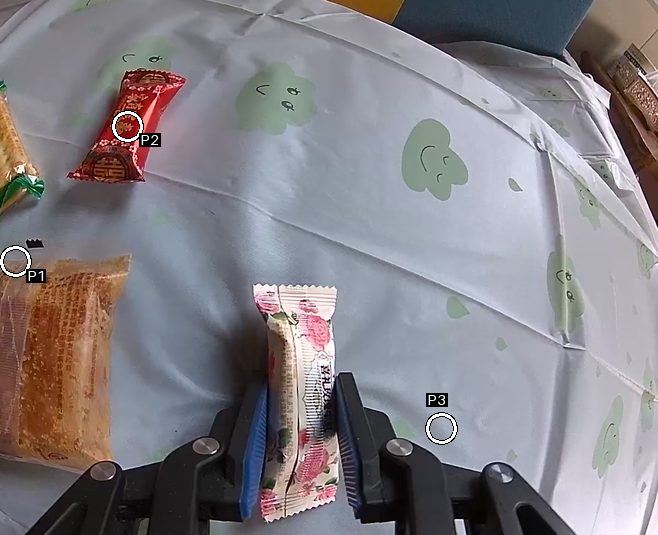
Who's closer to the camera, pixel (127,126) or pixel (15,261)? Pixel (15,261).
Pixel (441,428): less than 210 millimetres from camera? Yes.
